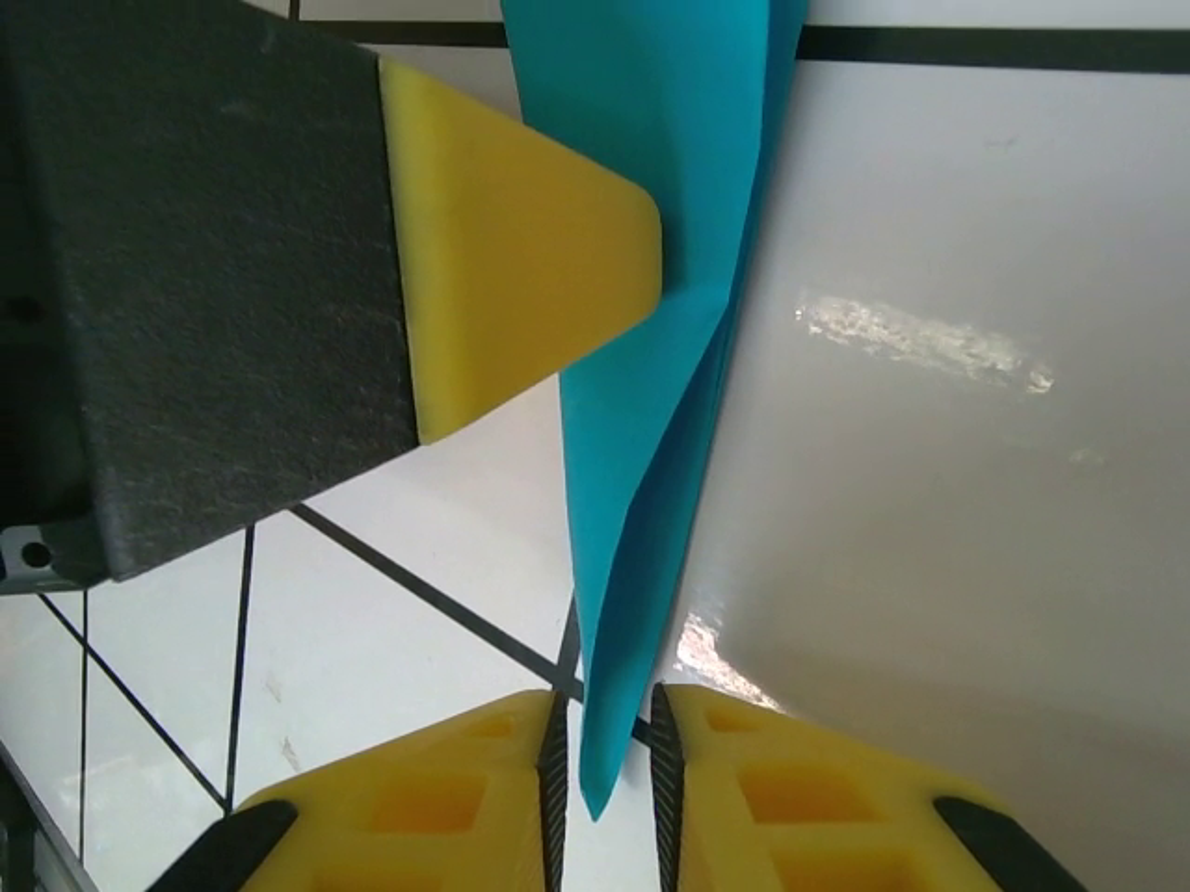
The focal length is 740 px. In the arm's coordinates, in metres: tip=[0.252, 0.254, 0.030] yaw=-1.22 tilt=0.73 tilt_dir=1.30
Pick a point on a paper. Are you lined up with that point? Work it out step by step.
Paper: at (716, 168)
Where the gripper would land if lowered straight down: (694, 673)
Offset right in the picture ~ 0.008 m
Offset up in the picture ~ 0.071 m
Picture right, in the arm's axes = (cos(yaw), sin(yaw)) = (cos(-1.22), sin(-1.22)) = (0.344, -0.939)
Picture up, in the arm's axes = (-sin(yaw), cos(yaw)) = (0.939, 0.344)
Move = offset right * picture right + offset up * picture up = 0.008 * (0.344, -0.939) + 0.071 * (0.939, 0.344) = (0.069, 0.017) m
Goal = tip + move = (0.252, 0.254) + (0.069, 0.017) = (0.321, 0.271) m
Distance to move = sqrt(0.069**2 + 0.017**2) = 0.071 m
Lined up (within 0.02 m)? 0.071 >= 0.02, so no
